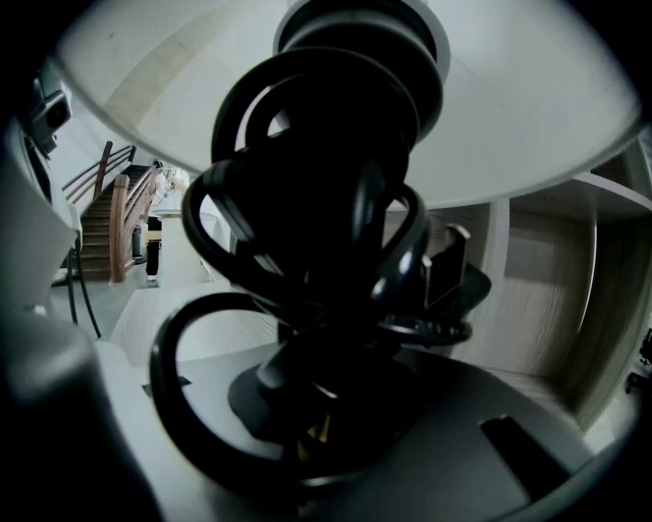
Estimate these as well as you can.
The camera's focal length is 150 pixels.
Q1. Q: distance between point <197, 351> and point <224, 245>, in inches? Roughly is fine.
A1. 44 in.

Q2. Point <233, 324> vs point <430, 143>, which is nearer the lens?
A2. Point <430, 143>.

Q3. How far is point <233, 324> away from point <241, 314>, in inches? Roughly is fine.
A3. 2 in.

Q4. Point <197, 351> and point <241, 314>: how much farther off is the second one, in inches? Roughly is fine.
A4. 6 in.

